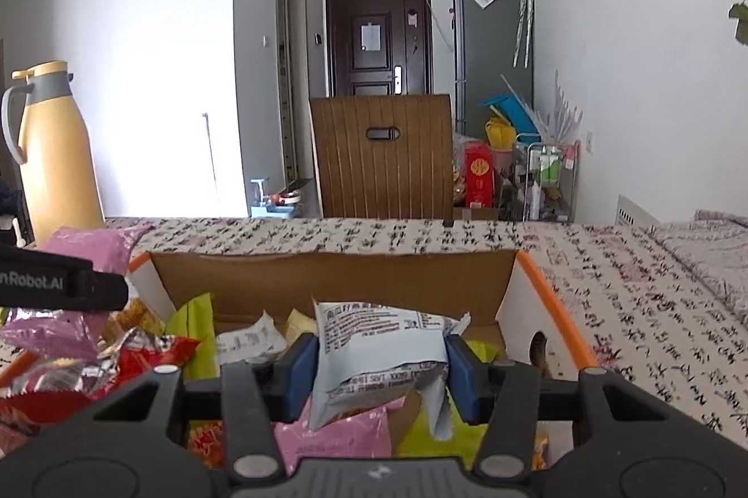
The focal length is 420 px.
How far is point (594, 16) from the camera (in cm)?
139.3
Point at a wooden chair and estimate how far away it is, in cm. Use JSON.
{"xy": [382, 157], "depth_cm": 110.1}
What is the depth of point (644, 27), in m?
0.980
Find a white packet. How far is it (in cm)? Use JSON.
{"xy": [379, 359], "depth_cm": 12.7}
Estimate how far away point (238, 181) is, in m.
2.711
